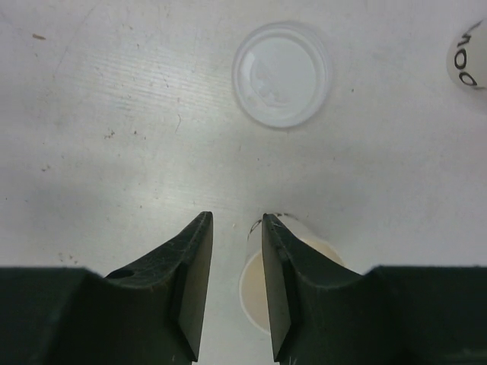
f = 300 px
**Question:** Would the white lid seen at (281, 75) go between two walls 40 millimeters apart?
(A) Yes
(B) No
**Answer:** B

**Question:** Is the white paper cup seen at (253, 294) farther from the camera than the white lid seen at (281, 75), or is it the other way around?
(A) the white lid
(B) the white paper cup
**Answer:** A

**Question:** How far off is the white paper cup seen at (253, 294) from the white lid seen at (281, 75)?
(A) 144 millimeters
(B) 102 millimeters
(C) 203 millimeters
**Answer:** C

